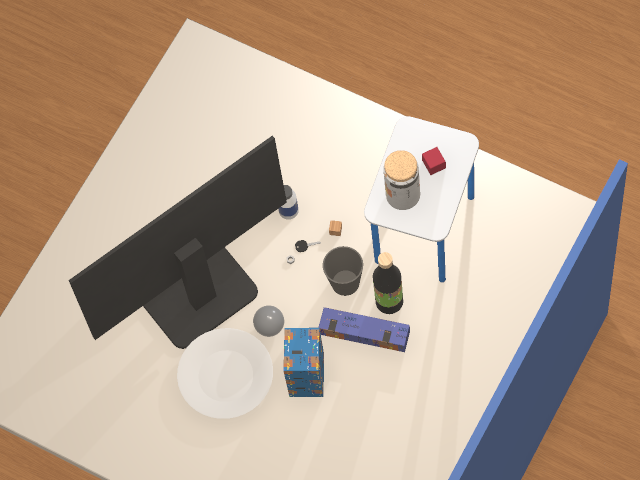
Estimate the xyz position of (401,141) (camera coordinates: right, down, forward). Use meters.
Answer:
(0.170, -0.206, 4.756)

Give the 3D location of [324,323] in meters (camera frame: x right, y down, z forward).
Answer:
(0.010, 0.177, 4.841)

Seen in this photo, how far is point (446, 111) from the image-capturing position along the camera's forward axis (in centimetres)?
575.9

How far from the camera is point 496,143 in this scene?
5714 mm

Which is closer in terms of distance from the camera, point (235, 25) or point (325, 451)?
point (325, 451)

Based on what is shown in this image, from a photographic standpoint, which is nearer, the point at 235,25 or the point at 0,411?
the point at 0,411

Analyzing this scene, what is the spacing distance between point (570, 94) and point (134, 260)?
160.4 centimetres

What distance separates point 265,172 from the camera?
4.659 meters

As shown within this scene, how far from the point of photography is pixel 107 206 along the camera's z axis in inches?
197.97

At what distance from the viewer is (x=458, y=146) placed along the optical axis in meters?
4.742

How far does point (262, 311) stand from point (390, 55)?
121.6 cm

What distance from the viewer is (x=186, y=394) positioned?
4818 mm

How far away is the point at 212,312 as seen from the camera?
16.074 ft

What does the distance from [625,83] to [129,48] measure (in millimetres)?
1275

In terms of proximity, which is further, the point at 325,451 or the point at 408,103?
the point at 408,103

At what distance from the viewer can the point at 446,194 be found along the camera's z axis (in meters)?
4.700

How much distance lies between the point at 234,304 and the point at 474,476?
2.151 ft
